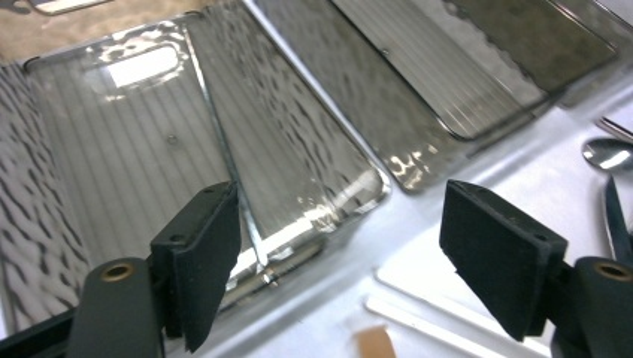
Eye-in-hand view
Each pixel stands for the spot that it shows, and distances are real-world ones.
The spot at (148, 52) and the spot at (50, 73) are 7.5 cm apart.
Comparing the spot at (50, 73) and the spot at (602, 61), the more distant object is the spot at (50, 73).
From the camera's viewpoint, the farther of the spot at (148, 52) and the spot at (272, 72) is the spot at (148, 52).
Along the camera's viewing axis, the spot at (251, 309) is 19.2 cm out.
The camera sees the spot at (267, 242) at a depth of 21.0 cm.
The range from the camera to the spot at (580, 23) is 22.7 cm.
